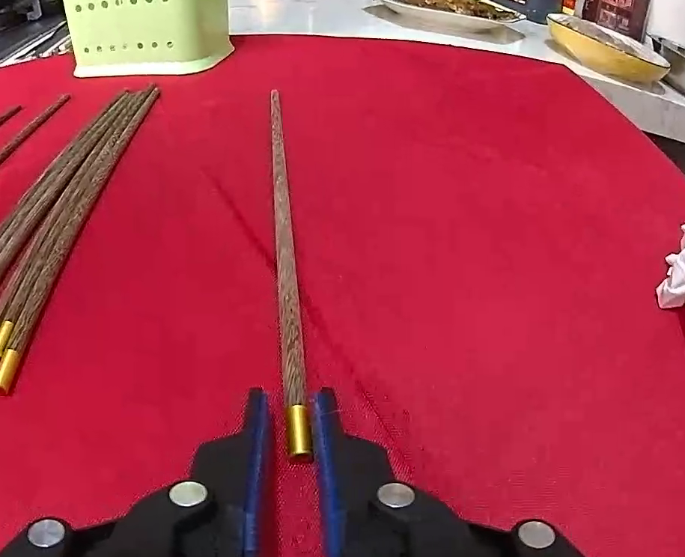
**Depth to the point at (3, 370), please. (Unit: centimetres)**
Close to 12.4 centimetres.

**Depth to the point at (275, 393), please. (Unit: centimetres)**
Close to 13.8 centimetres.

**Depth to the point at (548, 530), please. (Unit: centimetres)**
Close to 6.7 centimetres.

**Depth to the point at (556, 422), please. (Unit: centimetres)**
Close to 13.6 centimetres.

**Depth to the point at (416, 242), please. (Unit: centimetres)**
Close to 19.3 centimetres.

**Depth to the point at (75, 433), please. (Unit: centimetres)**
Close to 11.9 centimetres.

